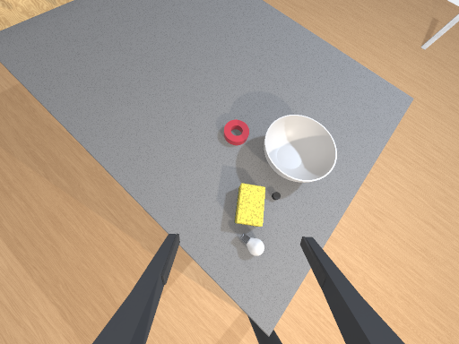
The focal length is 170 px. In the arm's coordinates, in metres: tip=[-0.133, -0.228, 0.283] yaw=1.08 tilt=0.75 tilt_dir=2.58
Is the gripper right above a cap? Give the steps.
Cap: at (276, 195)
Going straight down, the gripper lands at: (220, 231)
Offset right in the picture ≈ 0.130 m
Offset up in the picture ≈ 0.085 m
Picture right, in the arm's axes = (cos(yaw), sin(yaw)) = (cos(1.08), sin(1.08)) = (0.471, 0.882)
Picture up, in the arm's axes = (-sin(yaw), cos(yaw)) = (-0.882, 0.471)
Move = offset right × picture right + offset up × picture up = 0.130 × (0.471, 0.882) + 0.085 × (-0.882, 0.471) = (-0.014, 0.155) m
Goal = tip + move = (-0.133, -0.228) + (-0.014, 0.155) = (-0.147, -0.073) m
Distance to move = √((-0.014)² + 0.155²) = 0.156 m
Lined up (within 0.02 m)? 0.156 ≥ 0.02, so no
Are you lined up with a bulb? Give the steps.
Bulb: at (253, 245)
Going straight down, the gripper lands at: (220, 231)
Offset right in the picture ≈ 0.067 m
Offset up in the picture ≈ -0.023 m
Picture right, in the arm's axes = (cos(yaw), sin(yaw)) = (cos(1.08), sin(1.08)) = (0.471, 0.882)
Picture up, in the arm's axes = (-sin(yaw), cos(yaw)) = (-0.882, 0.471)
Move = offset right × picture right + offset up × picture up = 0.067 × (0.471, 0.882) + (-0.023) × (-0.882, 0.471) = (0.052, 0.048) m
Goal = tip + move = (-0.133, -0.228) + (0.052, 0.048) = (-0.081, -0.180) m
Distance to move = √(0.052² + 0.048²) = 0.071 m
Lined up (within 0.02 m)? 0.071 ≥ 0.02, so no
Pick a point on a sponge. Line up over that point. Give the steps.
Sponge: at (250, 205)
Going straight down, the gripper lands at: (220, 231)
Offset right in the picture ≈ 0.061 m
Offset up in the picture ≈ 0.056 m
Picture right, in the arm's axes = (cos(yaw), sin(yaw)) = (cos(1.08), sin(1.08)) = (0.471, 0.882)
Picture up, in the arm's axes = (-sin(yaw), cos(yaw)) = (-0.882, 0.471)
Move = offset right × picture right + offset up × picture up = 0.061 × (0.471, 0.882) + 0.056 × (-0.882, 0.471) = (-0.021, 0.080) m
Goal = tip + move = (-0.133, -0.228) + (-0.021, 0.080) = (-0.154, -0.148) m
Distance to move = √((-0.021)² + 0.080²) = 0.083 m
Already lined up (within 0.02 m)? 0.083 ≥ 0.02, so no
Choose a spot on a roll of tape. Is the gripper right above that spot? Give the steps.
Roll of tape: at (237, 126)
Going straight down, the gripper lands at: (220, 231)
Offset right in the picture ≈ 0.033 m
Offset up in the picture ≈ 0.269 m
Picture right, in the arm's axes = (cos(yaw), sin(yaw)) = (cos(1.08), sin(1.08)) = (0.471, 0.882)
Picture up, in the arm's axes = (-sin(yaw), cos(yaw)) = (-0.882, 0.471)
Move = offset right × picture right + offset up × picture up = 0.033 × (0.471, 0.882) + 0.269 × (-0.882, 0.471) = (-0.222, 0.156) m
Goal = tip + move = (-0.133, -0.228) + (-0.222, 0.156) = (-0.355, -0.072) m
Distance to move = √((-0.222)² + 0.156²) = 0.271 m
Lined up (within 0.02 m)? 0.271 ≥ 0.02, so no
